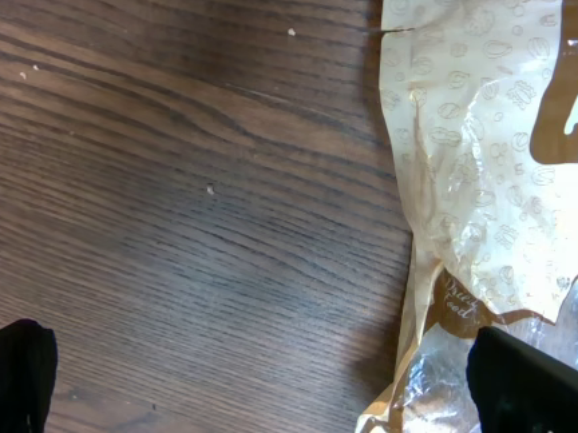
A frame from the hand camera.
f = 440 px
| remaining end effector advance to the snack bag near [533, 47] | 4.6 cm |
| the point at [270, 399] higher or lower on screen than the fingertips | lower |
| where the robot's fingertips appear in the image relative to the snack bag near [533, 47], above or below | below |
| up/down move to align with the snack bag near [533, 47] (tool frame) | up 5.7 cm |
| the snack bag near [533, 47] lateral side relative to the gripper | right |
